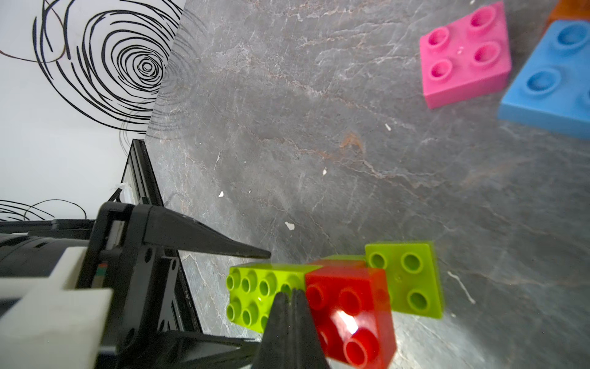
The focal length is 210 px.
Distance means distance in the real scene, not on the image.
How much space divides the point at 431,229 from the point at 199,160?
28.8 centimetres

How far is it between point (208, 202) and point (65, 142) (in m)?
0.48

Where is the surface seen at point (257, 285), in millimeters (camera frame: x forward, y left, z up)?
(118, 18, -54)

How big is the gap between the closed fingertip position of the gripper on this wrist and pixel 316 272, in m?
0.02

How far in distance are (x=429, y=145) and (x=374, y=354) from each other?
0.339ft

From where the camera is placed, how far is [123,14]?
425 millimetres

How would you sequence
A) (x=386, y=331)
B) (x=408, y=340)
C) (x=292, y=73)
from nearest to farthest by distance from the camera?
(x=386, y=331) → (x=408, y=340) → (x=292, y=73)

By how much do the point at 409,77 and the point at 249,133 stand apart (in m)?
0.16

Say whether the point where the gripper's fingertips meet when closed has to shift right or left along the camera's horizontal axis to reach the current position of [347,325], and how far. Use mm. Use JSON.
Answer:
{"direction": "right", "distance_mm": 23}

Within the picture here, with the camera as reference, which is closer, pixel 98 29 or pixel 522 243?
pixel 522 243

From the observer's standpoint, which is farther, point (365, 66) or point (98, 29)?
point (98, 29)

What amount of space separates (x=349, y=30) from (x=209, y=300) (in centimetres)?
29.9

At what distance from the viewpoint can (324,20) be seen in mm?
178

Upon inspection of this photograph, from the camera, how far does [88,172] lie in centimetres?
54.8

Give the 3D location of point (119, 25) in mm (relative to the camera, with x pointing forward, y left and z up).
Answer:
(431, 354, 310)

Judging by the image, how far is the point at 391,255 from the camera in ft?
0.34

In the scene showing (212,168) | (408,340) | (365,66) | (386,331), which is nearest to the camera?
(386,331)

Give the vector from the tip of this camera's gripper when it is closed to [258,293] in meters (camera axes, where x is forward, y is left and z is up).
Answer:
(0.018, 0.017, -0.006)

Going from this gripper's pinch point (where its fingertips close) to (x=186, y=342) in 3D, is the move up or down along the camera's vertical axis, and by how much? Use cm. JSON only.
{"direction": "down", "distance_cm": 5.5}

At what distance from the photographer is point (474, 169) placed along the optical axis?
106 mm

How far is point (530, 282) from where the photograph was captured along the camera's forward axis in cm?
9.0

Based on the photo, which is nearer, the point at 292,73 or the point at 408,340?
the point at 408,340

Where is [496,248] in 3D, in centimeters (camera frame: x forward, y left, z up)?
(9.8, -9.8, -2.9)

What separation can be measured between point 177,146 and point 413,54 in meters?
0.36

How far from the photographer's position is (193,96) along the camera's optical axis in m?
0.34

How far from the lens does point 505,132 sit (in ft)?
0.33

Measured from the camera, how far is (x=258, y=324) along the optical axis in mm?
111
